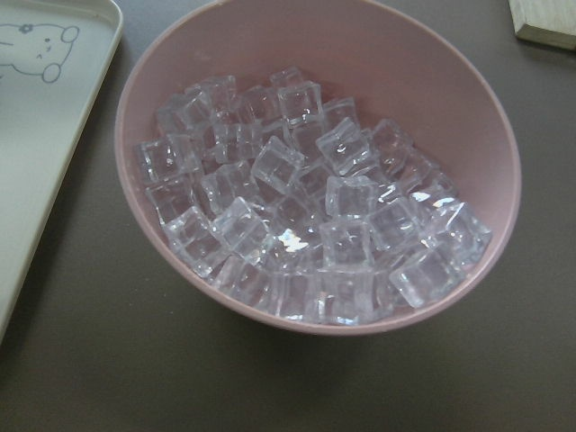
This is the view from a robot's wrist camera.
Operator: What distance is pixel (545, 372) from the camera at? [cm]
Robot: ~27.0cm
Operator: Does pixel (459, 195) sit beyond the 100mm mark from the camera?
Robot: Yep
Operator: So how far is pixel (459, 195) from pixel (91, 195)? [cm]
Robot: ~23.3cm
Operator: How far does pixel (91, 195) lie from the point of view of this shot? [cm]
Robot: ~27.7cm
